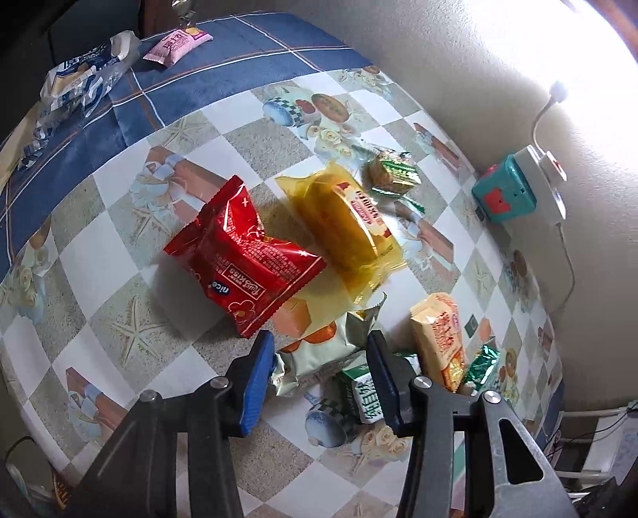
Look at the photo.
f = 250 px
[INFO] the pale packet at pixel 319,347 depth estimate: 11.7 centimetres
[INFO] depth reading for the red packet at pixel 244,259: 13.4 centimetres
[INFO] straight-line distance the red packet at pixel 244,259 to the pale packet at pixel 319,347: 6.3 centimetres
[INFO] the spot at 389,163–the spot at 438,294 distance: 13.5 centimetres
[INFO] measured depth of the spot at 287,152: 20.6 centimetres
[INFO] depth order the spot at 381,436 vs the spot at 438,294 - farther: the spot at 438,294
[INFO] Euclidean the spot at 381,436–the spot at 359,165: 26.1 centimetres
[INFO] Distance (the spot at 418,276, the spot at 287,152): 17.1 centimetres
